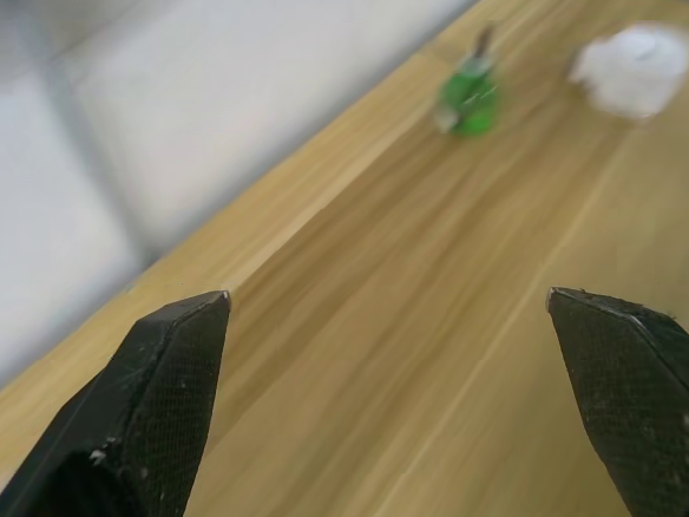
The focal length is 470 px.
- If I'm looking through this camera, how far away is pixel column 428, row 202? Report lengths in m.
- 0.350 meters.
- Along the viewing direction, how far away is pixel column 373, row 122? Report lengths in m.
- 0.404 meters.
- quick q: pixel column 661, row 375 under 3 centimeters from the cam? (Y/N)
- N.
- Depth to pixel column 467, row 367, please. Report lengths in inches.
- 10.9 inches.
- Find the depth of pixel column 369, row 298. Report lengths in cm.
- 30.8 centimeters.
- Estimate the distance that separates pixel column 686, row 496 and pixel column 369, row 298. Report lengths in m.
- 0.249 meters.
